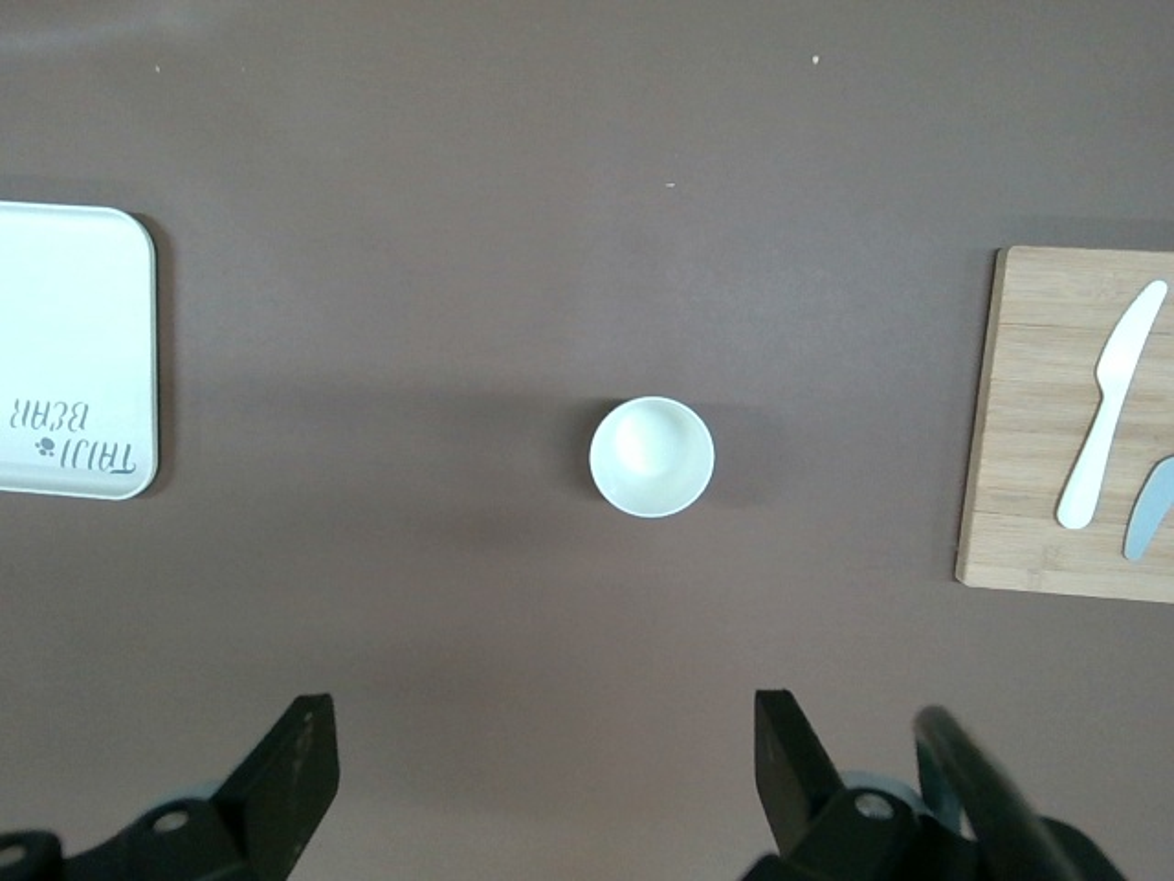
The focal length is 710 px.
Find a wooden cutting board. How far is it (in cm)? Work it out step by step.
Position in the image: (1061, 298)
Edges: (1064, 592), (1077, 250)
Apparent span = √((1077 - 1064)² + (592 - 250)²) = 342 px
True span ≈ 23.4 cm
Distance = focal length × true span / apparent span = 710 × 23.4 / 342 = 48.6 cm
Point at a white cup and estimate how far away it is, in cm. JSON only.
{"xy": [653, 445], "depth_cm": 51.4}
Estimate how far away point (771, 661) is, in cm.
53.4
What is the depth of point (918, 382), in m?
0.499
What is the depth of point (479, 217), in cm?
50.8
